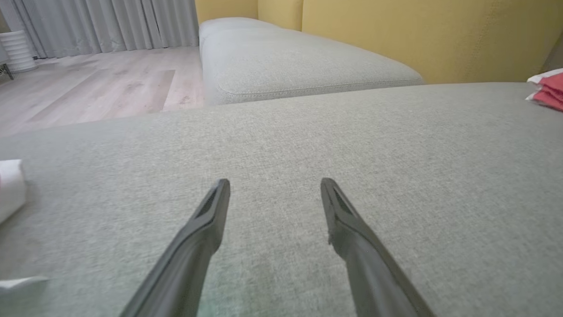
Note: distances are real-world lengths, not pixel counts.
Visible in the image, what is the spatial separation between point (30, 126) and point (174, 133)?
150.4cm

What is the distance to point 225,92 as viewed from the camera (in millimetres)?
495

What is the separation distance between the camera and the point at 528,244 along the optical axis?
4.58 inches

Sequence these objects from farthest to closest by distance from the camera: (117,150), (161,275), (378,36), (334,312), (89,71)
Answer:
(89,71), (378,36), (117,150), (334,312), (161,275)

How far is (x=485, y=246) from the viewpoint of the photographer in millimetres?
116

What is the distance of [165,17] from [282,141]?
11.831 ft

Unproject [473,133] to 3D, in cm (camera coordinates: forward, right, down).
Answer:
(21.2, 17.9, -2.3)

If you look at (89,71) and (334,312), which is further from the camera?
(89,71)

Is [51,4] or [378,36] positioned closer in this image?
[378,36]

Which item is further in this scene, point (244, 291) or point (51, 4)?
point (51, 4)

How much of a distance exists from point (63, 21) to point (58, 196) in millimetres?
3878

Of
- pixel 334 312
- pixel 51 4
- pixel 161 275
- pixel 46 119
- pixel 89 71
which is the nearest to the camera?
pixel 161 275

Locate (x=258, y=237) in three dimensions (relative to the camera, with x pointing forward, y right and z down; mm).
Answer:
(119, -12, 42)

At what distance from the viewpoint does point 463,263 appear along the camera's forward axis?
10.8cm

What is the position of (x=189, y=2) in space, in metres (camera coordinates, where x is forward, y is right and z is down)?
(2.938, -1.187, -2.015)

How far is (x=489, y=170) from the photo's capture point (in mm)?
166

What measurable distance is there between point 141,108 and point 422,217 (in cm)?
149.0

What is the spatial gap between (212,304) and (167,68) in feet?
7.892

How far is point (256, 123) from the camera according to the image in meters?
0.238

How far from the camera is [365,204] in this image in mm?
139

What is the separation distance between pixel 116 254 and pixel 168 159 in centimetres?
8.5

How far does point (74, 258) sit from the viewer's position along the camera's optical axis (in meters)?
0.108

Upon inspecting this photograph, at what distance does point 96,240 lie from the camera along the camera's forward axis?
117 mm
